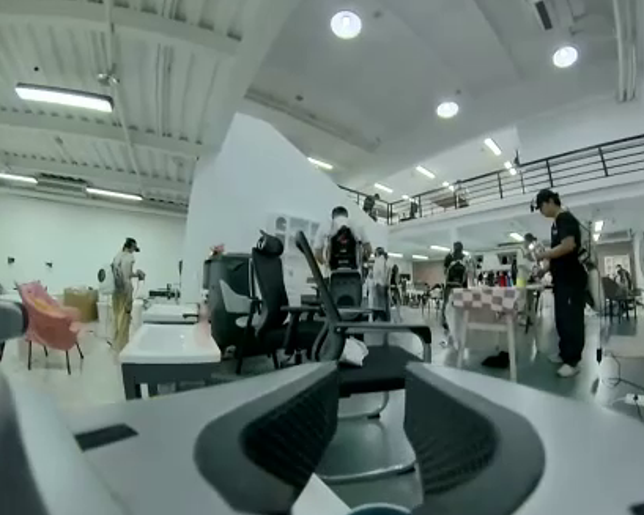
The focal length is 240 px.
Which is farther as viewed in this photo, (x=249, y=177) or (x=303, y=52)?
(x=303, y=52)

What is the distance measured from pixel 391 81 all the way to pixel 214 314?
249.90 inches

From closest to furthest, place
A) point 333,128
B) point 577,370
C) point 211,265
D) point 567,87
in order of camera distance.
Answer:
point 577,370 → point 211,265 → point 567,87 → point 333,128

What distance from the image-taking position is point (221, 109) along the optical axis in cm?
209.1

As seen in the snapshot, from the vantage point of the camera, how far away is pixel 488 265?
2.236m

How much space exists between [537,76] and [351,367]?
24.846ft

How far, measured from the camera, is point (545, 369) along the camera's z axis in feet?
4.834

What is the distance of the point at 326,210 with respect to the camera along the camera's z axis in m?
4.723

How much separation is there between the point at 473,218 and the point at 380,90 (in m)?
4.286

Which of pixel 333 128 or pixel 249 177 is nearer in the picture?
pixel 249 177

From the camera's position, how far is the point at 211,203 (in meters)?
2.955

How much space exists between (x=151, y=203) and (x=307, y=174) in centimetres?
335.7

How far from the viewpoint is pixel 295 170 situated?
4377mm

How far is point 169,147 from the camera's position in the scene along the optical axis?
2932mm

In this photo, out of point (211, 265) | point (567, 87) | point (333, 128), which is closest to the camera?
point (211, 265)

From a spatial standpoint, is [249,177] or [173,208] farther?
[173,208]

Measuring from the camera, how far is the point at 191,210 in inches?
110.42

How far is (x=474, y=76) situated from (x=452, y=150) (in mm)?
2811

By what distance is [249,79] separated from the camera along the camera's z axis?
1706mm

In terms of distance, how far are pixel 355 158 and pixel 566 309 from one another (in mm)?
8725

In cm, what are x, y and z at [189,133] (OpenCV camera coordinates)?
(-181.5, -161.2, 284.6)

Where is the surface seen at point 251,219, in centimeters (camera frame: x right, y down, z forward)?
(-110.2, -57.3, 366.8)

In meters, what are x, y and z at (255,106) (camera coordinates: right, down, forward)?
(-2.063, -4.338, 6.251)
